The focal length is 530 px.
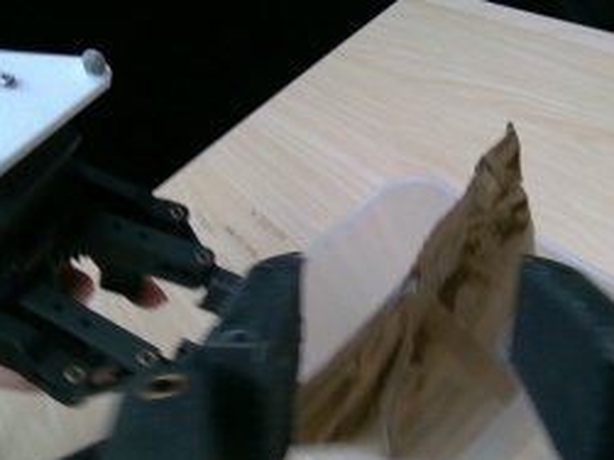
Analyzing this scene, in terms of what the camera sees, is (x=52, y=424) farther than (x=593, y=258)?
Yes

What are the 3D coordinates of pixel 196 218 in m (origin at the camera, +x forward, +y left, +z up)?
(0.497, 0.099, 0.009)

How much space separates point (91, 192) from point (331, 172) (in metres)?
0.265

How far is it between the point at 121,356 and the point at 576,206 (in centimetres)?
29.8

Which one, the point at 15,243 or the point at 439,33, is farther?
the point at 439,33

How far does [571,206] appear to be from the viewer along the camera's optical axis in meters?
0.346

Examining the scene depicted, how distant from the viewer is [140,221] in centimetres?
22.6

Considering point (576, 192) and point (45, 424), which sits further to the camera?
point (45, 424)

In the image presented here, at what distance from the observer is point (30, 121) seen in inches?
6.69

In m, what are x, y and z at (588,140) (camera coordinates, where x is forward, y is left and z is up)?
(0.374, -0.206, 0.066)

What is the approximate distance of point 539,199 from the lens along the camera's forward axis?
0.360 m

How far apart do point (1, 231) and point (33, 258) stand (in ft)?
0.045

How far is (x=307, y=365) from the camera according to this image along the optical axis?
0.329 meters

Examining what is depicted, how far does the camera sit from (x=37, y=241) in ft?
0.651

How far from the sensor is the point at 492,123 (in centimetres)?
42.4

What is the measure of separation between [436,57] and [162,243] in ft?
1.249

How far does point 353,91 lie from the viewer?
0.526 metres

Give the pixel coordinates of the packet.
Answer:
(451, 316)
